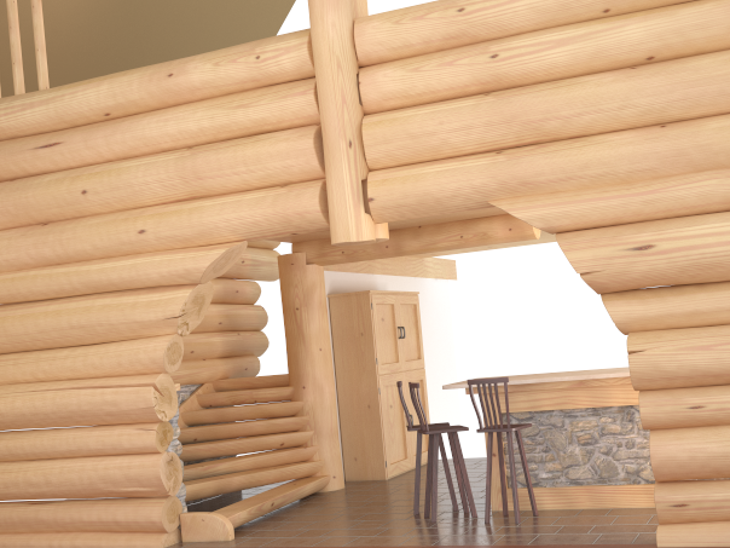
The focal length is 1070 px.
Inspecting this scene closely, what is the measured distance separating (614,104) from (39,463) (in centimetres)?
637

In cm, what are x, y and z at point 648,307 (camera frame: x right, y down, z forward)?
(217, 26, 826)

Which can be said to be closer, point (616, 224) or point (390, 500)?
point (616, 224)

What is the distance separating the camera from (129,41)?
13717 mm

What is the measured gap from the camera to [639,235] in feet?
26.9

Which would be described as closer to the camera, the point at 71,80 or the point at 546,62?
the point at 546,62

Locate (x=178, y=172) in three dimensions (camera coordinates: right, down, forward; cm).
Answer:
(-170, -92, 982)

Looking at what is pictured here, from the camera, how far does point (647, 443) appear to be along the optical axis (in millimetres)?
9833

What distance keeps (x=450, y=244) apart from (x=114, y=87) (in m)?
4.24

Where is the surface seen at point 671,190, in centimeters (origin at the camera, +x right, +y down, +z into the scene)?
(231, -62, 818)

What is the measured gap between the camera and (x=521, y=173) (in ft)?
28.2

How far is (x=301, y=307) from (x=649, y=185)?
5.65 m

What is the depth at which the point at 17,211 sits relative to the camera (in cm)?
1056

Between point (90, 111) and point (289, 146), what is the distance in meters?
2.23

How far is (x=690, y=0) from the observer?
835 cm

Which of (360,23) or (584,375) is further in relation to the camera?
(584,375)

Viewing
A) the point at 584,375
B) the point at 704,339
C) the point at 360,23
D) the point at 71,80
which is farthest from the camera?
the point at 71,80

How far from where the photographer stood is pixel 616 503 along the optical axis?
987 cm

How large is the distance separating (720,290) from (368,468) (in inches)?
254

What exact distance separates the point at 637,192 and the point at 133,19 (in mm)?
7667

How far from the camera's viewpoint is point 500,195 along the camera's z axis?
8.72 metres

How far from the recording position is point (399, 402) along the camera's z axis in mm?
14188

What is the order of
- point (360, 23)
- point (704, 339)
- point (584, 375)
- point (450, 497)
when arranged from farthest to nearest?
point (450, 497), point (584, 375), point (360, 23), point (704, 339)
